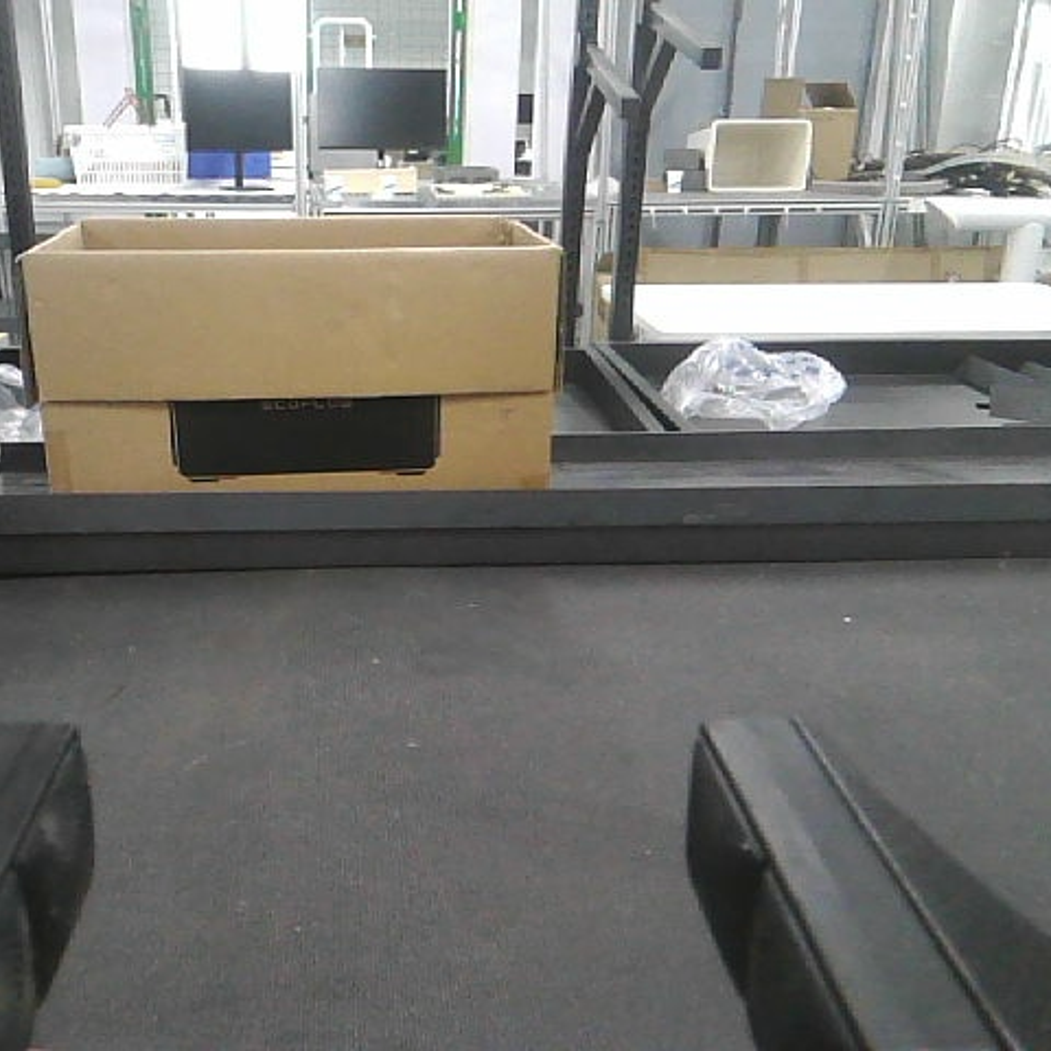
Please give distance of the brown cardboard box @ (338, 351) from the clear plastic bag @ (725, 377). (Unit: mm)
Around 971 mm.

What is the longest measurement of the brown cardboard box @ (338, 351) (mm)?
About 440 mm.

